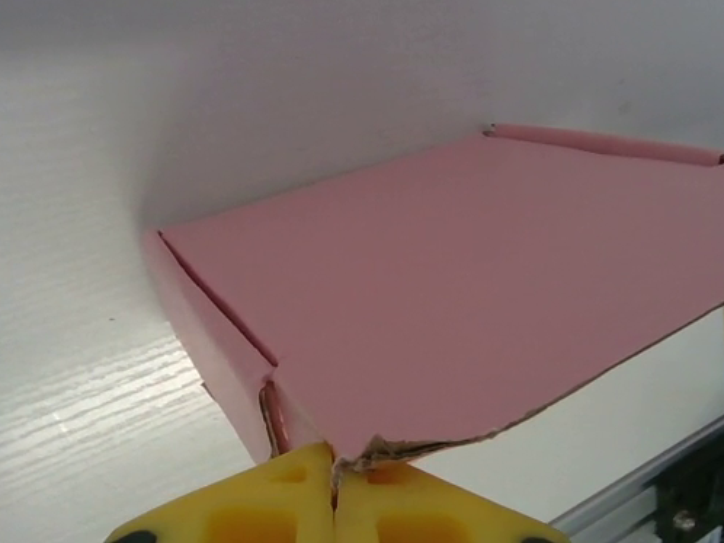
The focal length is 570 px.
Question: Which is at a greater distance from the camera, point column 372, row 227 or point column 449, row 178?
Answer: point column 449, row 178

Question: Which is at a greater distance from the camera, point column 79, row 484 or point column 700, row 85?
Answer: point column 700, row 85

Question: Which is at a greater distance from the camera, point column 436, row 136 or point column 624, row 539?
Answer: point column 624, row 539

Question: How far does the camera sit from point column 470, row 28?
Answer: 9.1 inches

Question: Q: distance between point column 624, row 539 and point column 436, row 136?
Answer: 12.1 inches

